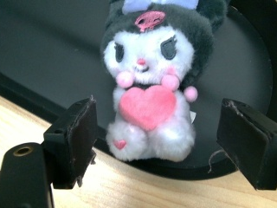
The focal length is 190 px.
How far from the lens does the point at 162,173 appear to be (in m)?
0.131

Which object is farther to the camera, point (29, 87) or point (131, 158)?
point (29, 87)

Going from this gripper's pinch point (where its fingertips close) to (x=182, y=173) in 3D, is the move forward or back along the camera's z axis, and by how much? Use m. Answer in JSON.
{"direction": "forward", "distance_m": 0.024}

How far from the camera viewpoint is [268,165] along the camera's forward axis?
6.7 cm

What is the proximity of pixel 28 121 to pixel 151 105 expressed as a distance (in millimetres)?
119

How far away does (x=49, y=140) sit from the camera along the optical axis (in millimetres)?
67

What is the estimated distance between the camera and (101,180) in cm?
14.9

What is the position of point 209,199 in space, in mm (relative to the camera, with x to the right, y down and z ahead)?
(53, 72, 140)

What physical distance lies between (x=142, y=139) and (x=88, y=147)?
1.13 inches

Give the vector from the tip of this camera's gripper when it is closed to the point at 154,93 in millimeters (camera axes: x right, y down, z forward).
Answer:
(-3, -12, -11)

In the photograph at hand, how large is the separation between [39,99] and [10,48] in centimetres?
5.5

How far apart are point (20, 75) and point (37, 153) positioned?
0.422ft

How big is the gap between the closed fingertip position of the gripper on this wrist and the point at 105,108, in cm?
5.7

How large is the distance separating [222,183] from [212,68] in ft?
0.294

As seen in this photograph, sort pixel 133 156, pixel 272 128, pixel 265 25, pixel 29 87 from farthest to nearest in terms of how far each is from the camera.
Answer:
pixel 29 87, pixel 265 25, pixel 133 156, pixel 272 128

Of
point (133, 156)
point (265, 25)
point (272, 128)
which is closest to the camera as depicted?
point (272, 128)

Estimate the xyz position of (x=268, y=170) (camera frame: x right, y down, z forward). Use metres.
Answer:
(0.048, 0.025, 0.068)

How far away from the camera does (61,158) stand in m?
0.069

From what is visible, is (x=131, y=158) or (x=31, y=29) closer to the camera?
(x=131, y=158)

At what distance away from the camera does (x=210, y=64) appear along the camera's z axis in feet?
0.501

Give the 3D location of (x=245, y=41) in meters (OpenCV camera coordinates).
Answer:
(0.088, -0.051, 0.152)

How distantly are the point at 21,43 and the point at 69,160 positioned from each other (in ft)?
0.478

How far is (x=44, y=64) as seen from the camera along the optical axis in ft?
0.535

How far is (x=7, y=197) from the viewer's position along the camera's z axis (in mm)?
47

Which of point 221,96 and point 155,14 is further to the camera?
point 221,96

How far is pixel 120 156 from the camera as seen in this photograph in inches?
4.18

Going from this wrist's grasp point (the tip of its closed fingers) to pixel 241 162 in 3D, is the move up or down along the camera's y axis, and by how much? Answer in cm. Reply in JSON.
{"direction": "down", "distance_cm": 1.9}
